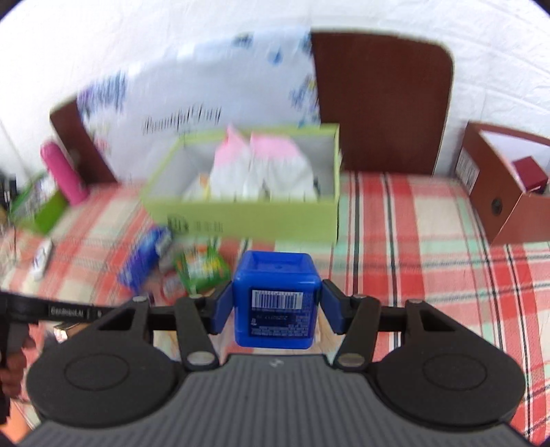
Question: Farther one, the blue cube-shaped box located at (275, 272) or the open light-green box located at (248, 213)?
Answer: open light-green box

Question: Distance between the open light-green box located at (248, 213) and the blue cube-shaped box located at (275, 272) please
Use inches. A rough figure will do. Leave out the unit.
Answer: 8

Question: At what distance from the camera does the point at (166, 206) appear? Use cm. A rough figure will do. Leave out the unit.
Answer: 33

